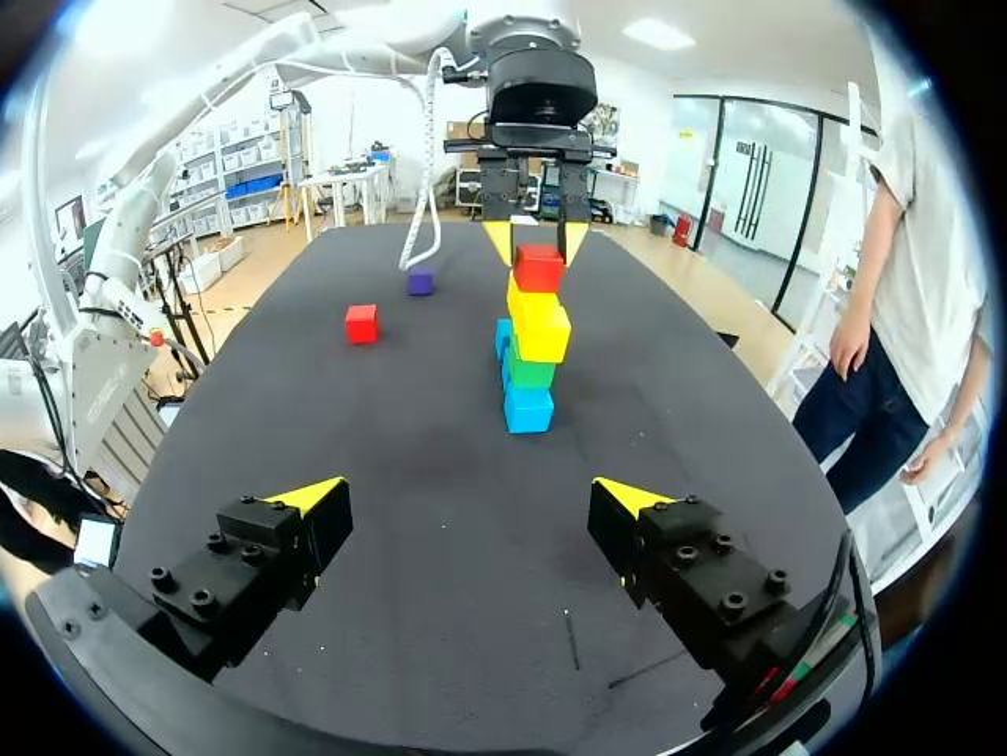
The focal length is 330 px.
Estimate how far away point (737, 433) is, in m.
0.256
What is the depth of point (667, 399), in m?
0.293
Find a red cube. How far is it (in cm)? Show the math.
Position in the image: (540, 266)
Endpoints: (515, 268), (564, 268)
Size in the image = 564 - 515 = 49 px
Real size ~ 3.7 cm
Depth = focal length * real size / size in the image = 330 * 3.7 / 49 = 24.9 cm
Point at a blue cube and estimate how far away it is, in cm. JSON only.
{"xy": [526, 405], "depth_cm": 24.1}
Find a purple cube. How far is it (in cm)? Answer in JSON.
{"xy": [420, 276], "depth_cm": 40.7}
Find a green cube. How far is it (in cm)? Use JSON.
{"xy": [526, 374], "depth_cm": 23.8}
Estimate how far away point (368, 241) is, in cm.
59.1
